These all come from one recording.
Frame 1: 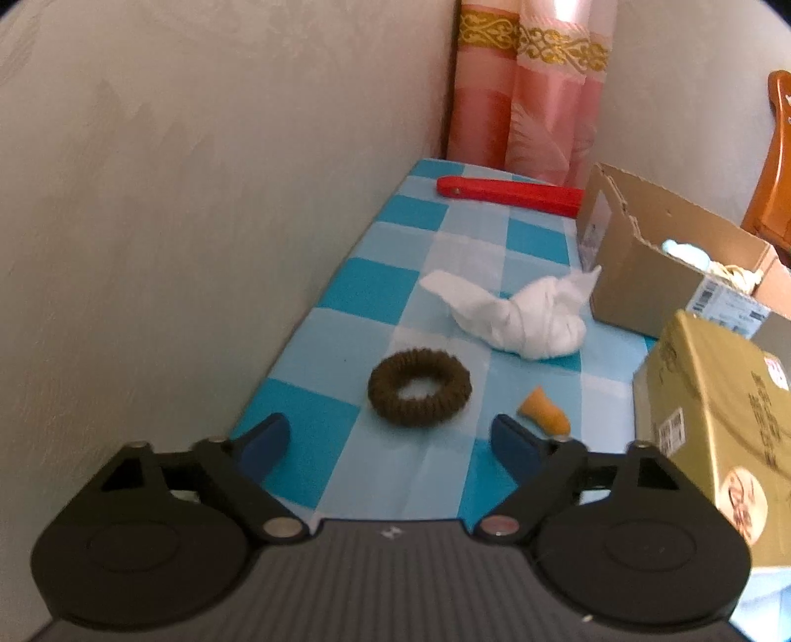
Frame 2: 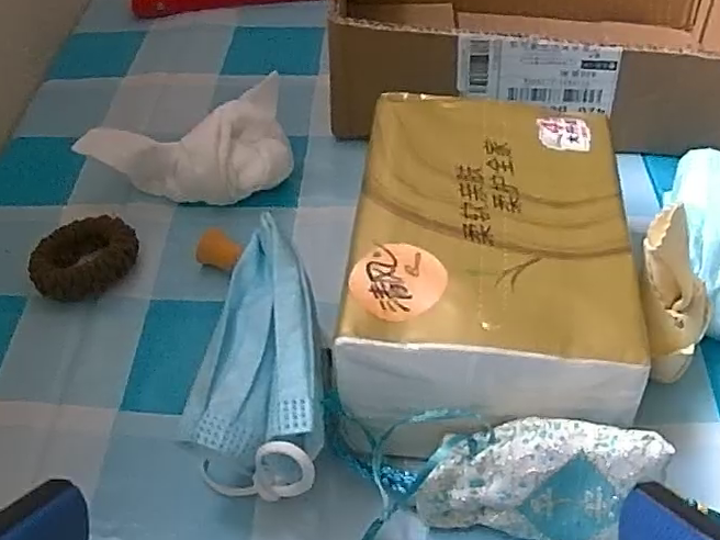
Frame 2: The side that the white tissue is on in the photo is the left.
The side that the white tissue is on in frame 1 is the right.
